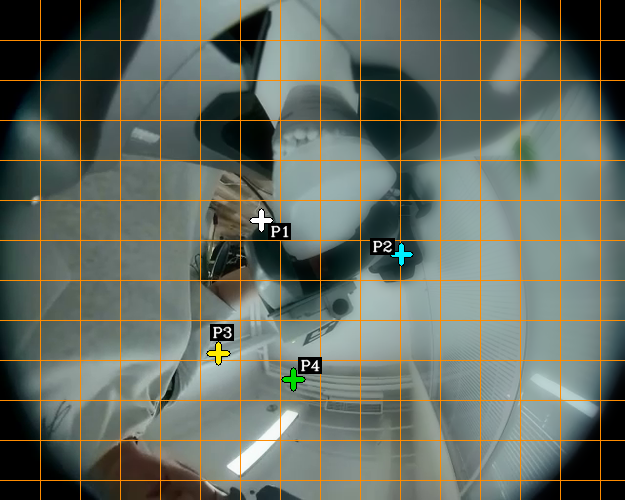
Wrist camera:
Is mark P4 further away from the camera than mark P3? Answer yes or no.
Yes

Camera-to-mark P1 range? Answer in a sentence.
The estimated depth of mark P1 from the camera is 2.02 m.

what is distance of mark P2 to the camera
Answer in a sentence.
Looking through the camera, mark P2 is about 1.21 m away.

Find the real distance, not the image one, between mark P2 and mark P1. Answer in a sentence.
Measured in 3D, the distance from mark P2 to mark P1 is 1.80 m.

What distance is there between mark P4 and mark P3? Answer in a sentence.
The actual distance between mark P4 and mark P3 is close to 1.44 m.

